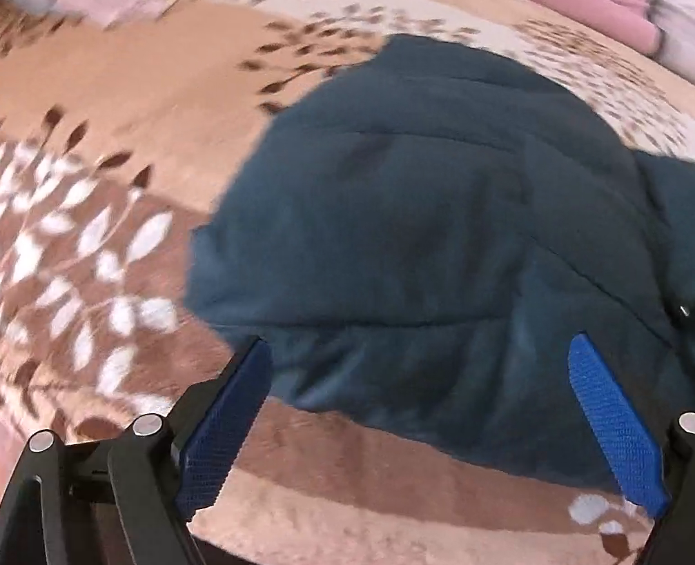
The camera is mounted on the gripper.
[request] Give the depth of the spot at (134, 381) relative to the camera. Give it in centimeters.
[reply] ~20.2 cm
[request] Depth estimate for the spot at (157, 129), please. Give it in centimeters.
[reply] ~29.7 cm
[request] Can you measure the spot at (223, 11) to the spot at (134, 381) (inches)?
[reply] ~17.7 in
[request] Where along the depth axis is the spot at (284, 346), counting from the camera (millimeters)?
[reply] ~143 mm
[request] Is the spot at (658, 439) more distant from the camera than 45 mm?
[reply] yes
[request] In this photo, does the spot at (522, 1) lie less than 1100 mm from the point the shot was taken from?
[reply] yes
